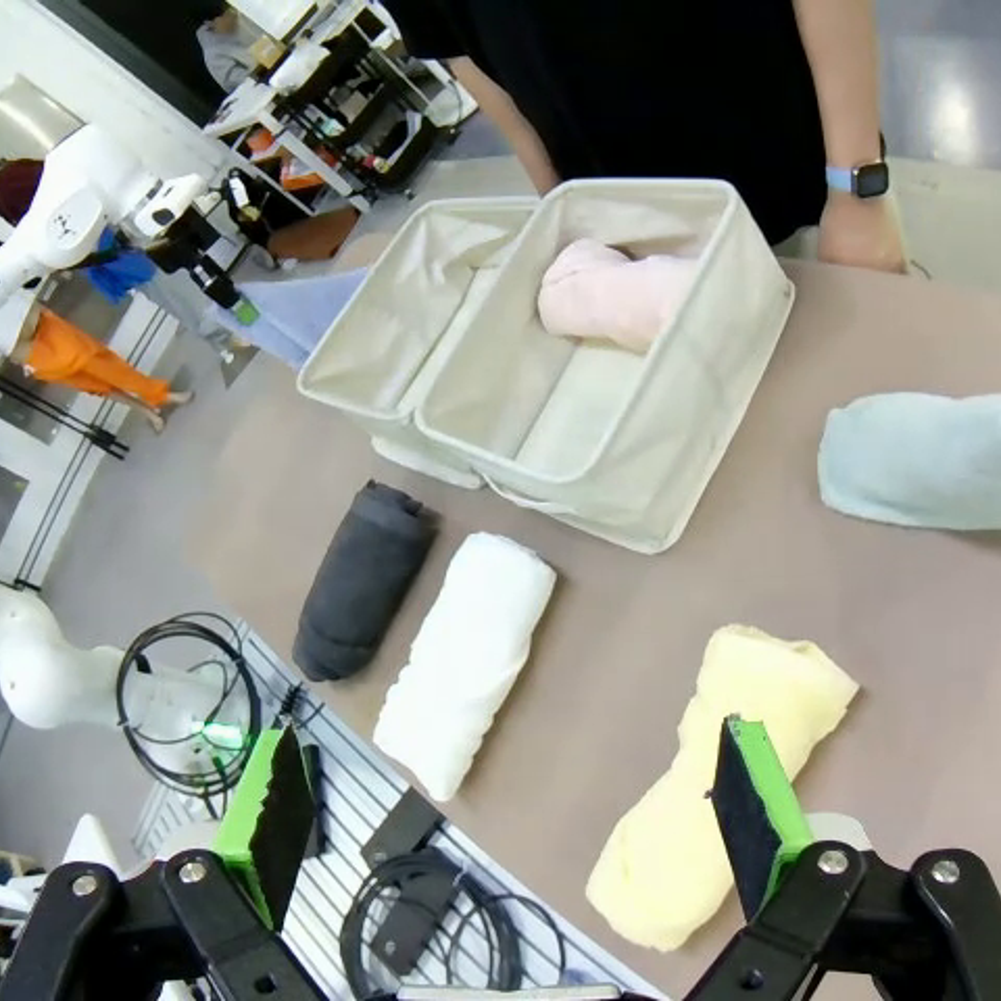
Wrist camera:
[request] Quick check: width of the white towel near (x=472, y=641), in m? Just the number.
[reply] 0.093
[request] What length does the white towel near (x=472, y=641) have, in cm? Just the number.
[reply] 20.7
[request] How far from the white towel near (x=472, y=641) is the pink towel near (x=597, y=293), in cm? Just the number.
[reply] 31.1
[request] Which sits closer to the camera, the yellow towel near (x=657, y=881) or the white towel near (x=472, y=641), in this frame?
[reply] yellow towel
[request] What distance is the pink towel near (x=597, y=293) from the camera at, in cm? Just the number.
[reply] 62.8
